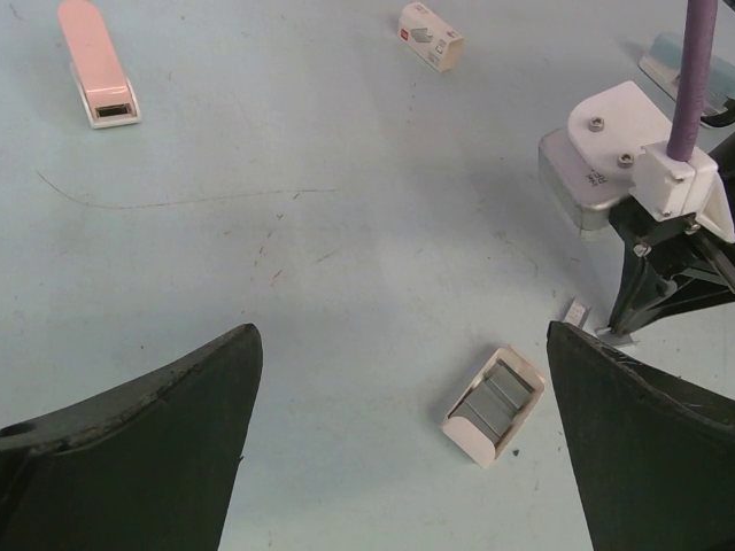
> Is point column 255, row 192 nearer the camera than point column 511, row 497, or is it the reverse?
point column 511, row 497
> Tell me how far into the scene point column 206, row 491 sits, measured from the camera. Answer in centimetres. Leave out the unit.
11.2
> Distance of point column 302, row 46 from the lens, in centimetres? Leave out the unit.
39.0
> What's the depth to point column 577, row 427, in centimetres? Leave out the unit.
12.1
